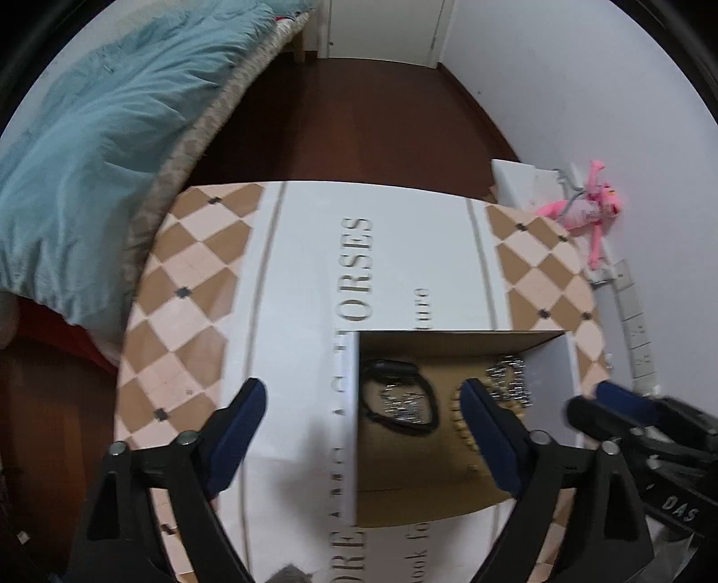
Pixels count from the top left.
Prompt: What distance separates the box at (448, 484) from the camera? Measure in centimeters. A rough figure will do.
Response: ~19 centimeters

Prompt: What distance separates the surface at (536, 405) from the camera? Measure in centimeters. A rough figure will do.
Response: ~20 centimeters

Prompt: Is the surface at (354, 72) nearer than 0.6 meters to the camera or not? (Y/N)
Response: N

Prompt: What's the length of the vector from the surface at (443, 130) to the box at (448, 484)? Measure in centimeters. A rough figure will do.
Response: ~142 centimeters

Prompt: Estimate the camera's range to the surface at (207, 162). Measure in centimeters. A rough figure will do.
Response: ~91 centimeters

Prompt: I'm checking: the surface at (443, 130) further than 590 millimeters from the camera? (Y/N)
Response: Y

